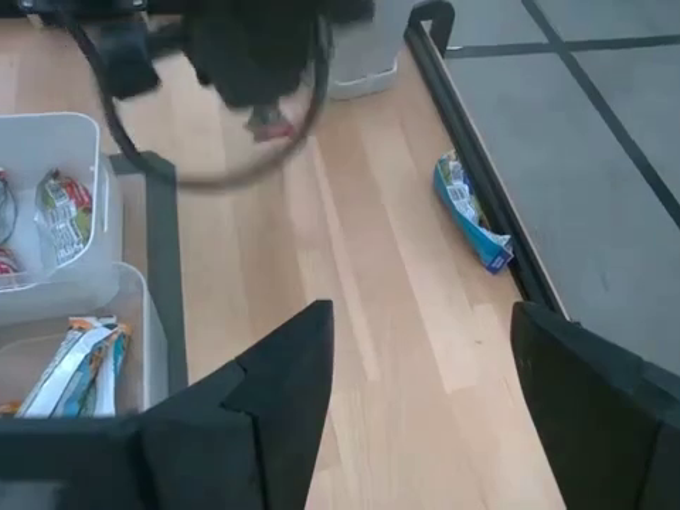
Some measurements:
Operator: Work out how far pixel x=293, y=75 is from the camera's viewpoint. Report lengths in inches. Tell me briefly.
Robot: Pixel x=293, y=75 lies at roughly 10.8 inches from the camera.
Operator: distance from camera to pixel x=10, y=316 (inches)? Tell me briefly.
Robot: Pixel x=10, y=316 is at a depth of 13.8 inches.
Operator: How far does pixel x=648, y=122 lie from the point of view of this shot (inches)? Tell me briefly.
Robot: From the viewpoint of this photo, pixel x=648, y=122 is 68.6 inches away.
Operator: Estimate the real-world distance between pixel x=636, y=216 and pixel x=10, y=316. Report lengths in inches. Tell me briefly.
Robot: Measured in 3D, the distance from pixel x=636, y=216 to pixel x=10, y=316 is 67.8 inches.
